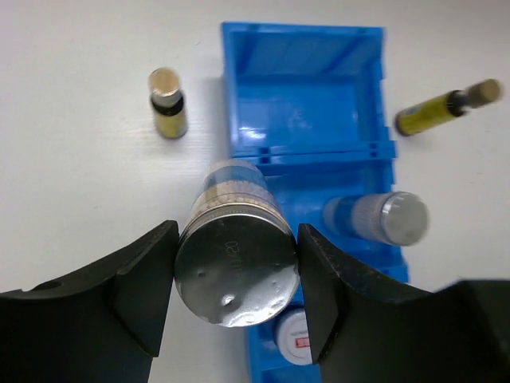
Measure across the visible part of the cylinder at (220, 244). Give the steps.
Actual size ≈ 4.8 cm
Endpoints: (178, 249), (292, 236)
Size in pixels = √((292 - 178)² + (249 - 236)²) = 115 px
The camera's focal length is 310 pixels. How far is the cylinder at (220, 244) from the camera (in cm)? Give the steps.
Depth = focal length × actual size / size in pixels = 310 × 4.8 / 115 = 12.9 cm
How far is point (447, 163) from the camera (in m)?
0.52
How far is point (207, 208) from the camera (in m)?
0.14
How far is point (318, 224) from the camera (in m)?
0.47
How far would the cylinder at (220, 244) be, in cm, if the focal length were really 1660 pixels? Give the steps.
Depth = focal length × actual size / size in pixels = 1660 × 4.8 / 115 = 69.3 cm
